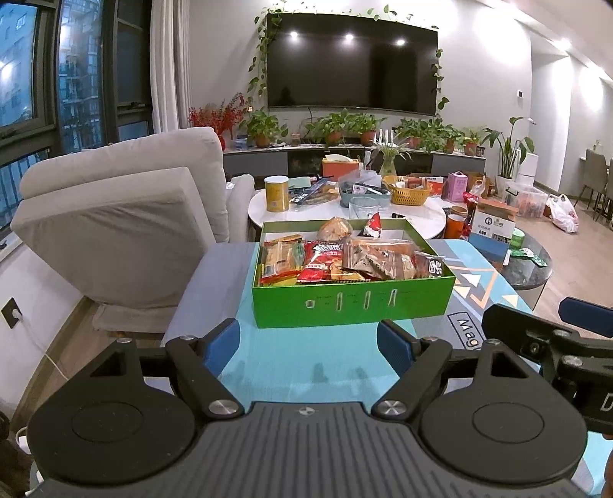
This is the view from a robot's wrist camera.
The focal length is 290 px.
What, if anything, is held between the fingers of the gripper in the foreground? Nothing; the gripper is empty.
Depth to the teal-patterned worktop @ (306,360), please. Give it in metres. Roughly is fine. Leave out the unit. 0.34
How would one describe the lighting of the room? Bright and fairly even indoor lighting.
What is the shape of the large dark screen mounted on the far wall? The screen is a wide rectangle.
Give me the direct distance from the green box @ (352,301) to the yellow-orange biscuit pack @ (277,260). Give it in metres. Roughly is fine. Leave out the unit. 0.12
